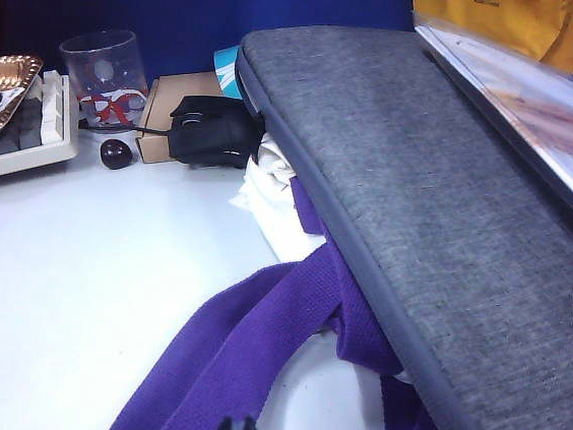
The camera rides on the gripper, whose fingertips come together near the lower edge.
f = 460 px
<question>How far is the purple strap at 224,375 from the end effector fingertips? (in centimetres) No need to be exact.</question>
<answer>11 centimetres</answer>
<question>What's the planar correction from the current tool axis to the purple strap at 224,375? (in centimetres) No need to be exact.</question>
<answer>left by 2 centimetres / down by 8 centimetres</answer>
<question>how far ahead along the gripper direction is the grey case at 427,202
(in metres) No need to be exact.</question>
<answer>0.14 metres</answer>
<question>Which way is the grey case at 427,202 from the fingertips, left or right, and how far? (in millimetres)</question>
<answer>right by 77 millimetres</answer>
